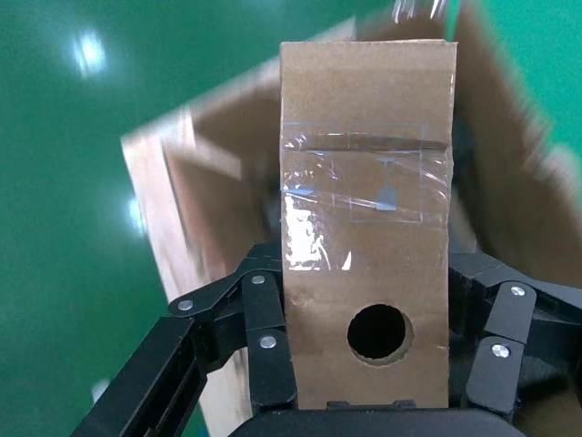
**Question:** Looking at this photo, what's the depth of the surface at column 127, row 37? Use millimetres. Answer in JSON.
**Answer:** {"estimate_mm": 593}

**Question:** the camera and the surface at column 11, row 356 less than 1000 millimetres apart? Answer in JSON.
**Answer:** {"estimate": true}

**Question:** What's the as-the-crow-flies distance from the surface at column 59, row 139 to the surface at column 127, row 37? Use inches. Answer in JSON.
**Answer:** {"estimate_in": 7.3}

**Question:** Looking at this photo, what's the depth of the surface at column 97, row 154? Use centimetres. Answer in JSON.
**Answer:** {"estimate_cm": 60.8}

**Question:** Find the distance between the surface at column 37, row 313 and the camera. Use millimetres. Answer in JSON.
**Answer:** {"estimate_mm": 615}

